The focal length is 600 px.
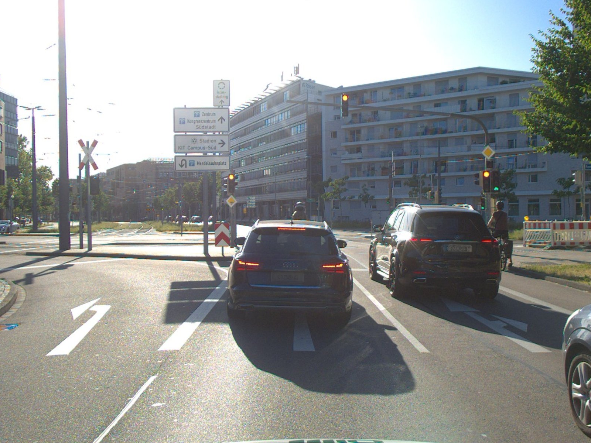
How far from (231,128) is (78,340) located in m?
14.7

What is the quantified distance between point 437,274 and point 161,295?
17.3 ft

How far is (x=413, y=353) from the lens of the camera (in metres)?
6.79

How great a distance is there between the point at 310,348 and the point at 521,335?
9.43 feet

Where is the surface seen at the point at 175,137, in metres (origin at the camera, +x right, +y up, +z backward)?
(-4.27, 2.85, -21.31)

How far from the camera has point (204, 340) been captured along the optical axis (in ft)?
23.9

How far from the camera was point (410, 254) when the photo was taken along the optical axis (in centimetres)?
1088

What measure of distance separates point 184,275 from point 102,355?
8.48m

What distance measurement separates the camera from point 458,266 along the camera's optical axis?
10728 mm

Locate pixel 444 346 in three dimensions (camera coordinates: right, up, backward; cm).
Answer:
(182, -146, -727)

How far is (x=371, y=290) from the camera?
12255mm

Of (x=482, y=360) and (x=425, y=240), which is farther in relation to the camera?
(x=425, y=240)

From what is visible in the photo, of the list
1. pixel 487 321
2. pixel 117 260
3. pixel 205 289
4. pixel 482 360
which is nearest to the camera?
pixel 482 360

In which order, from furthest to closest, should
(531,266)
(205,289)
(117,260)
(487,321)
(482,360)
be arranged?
1. (117,260)
2. (531,266)
3. (205,289)
4. (487,321)
5. (482,360)

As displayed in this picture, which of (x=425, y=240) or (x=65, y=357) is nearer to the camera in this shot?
(x=65, y=357)

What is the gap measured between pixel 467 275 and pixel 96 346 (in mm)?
6572

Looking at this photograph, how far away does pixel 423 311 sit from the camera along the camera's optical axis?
9826mm

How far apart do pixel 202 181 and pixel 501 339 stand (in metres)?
68.3

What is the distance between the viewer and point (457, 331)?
814 centimetres

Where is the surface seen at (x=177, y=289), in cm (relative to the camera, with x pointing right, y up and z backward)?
(-246, -134, -1241)

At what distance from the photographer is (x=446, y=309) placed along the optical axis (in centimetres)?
1002

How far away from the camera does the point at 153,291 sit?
12.4 m

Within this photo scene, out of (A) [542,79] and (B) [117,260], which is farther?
(B) [117,260]
